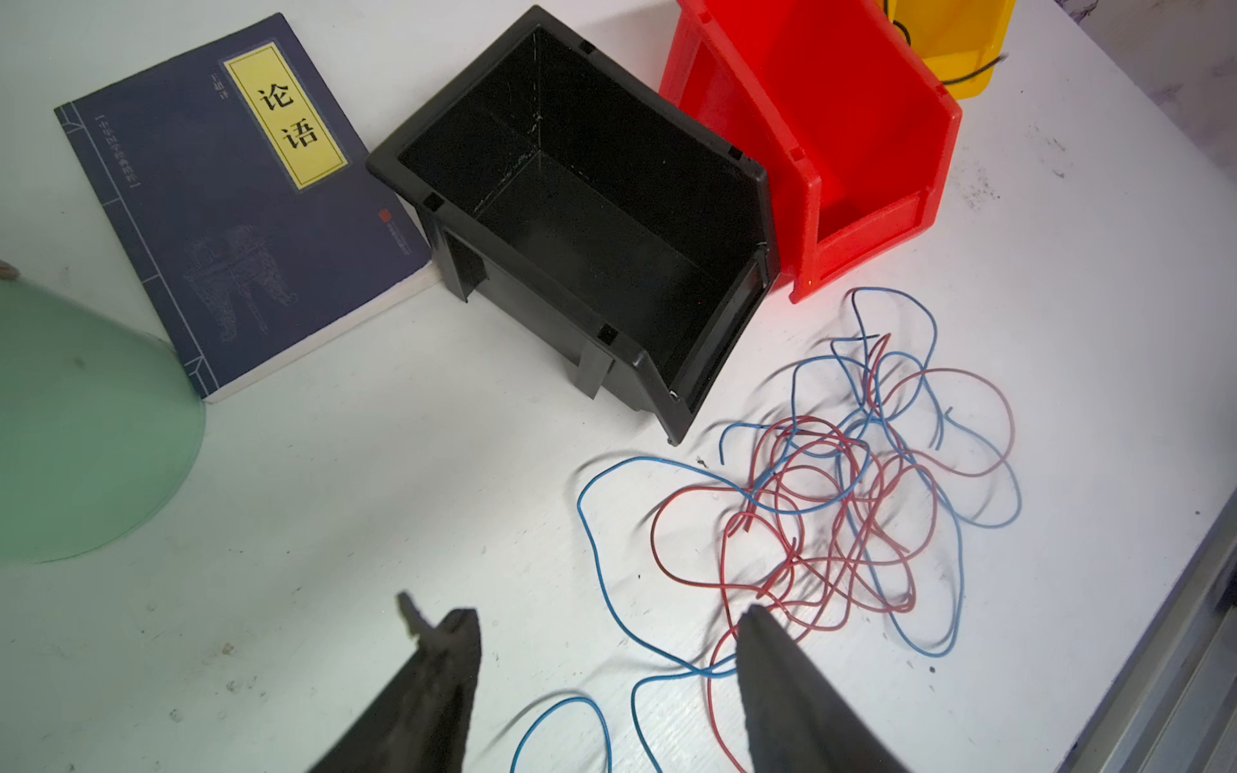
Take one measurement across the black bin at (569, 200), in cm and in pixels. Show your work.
Physical size ≈ 18.4 cm
Edges: (435, 94), (744, 330)
Size in the image = √((744 − 435)² + (330 − 94)²) = 389 px
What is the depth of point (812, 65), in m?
0.300
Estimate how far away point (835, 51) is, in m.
0.283
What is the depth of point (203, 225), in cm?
22.9
